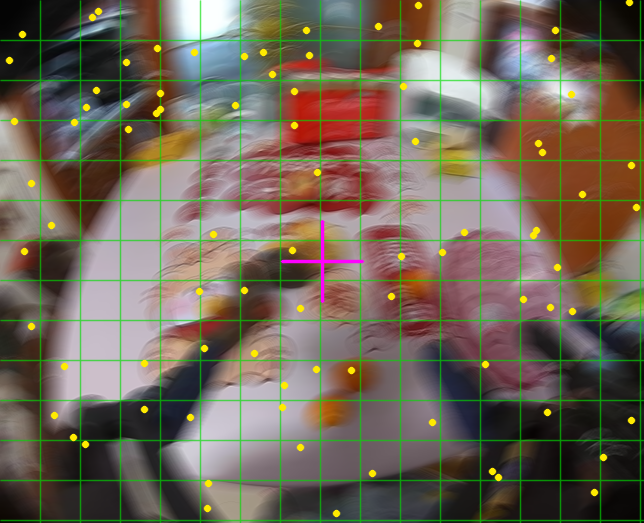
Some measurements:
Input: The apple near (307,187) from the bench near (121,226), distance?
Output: Going straight from the apple near (307,187) to the bench near (121,226) covers 0.436 meters.
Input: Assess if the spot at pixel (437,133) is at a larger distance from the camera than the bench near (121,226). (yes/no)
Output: yes
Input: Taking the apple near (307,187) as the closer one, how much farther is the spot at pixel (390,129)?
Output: Measured from the camera, the spot at pixel (390,129) sits behind the apple near (307,187) by 0.215 meters.
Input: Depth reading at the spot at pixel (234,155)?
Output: In this image, the depth of the spot at pixel (234,155) is roughly 0.561 meters.
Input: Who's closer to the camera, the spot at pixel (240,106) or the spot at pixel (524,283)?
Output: Of the spot at pixel (240,106) and the spot at pixel (524,283), the camera is closer to the spot at pixel (524,283).
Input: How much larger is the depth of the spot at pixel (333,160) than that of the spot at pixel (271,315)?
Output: Depth-wise, the spot at pixel (333,160) exceeds the spot at pixel (271,315) by 0.217 meters.
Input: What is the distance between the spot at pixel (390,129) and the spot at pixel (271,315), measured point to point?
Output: The distance of the spot at pixel (390,129) from the spot at pixel (271,315) is about 0.643 meters.
